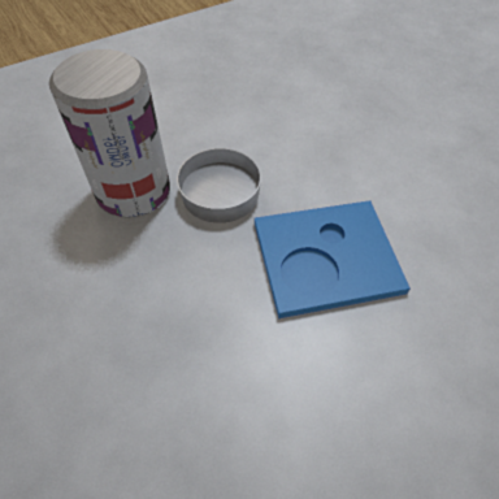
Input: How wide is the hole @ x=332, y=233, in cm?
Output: 2.2
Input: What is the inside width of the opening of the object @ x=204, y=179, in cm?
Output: 7.2
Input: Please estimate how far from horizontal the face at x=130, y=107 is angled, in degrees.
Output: 90
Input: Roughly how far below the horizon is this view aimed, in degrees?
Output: 55
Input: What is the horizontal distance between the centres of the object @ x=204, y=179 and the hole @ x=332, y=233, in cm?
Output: 11.1
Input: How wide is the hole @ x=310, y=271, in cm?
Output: 4.8
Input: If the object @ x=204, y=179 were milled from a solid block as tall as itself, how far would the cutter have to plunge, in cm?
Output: 1.6
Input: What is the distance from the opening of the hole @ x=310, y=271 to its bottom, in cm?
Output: 0.5
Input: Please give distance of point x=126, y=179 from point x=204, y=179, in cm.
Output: 8.2
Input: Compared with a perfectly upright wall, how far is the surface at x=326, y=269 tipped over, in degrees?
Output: 89
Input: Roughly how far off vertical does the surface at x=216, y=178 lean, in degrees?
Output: 90
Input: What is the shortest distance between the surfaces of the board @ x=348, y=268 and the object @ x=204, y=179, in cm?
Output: 1.1
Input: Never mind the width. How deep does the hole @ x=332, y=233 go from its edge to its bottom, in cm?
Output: 0.7
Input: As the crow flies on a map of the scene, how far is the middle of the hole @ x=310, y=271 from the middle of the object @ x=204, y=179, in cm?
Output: 11.8
